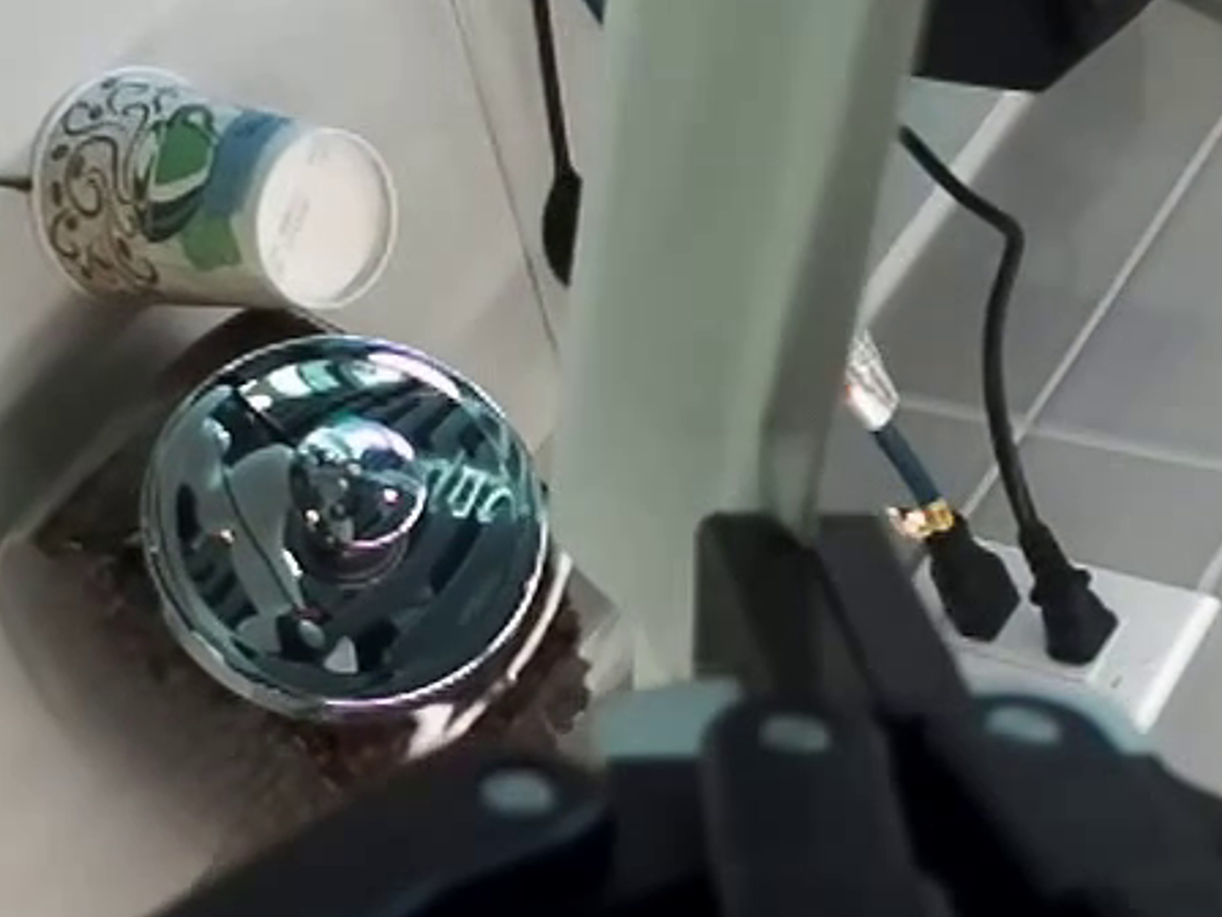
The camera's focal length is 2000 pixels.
Input: Which of the patterned paper cup or the shiny lid sits with a smaller gap to the image's upper border?
Output: the patterned paper cup
Input: Scanning this photo from top to bottom, which do you reach first, the patterned paper cup or the shiny lid?
Output: the patterned paper cup
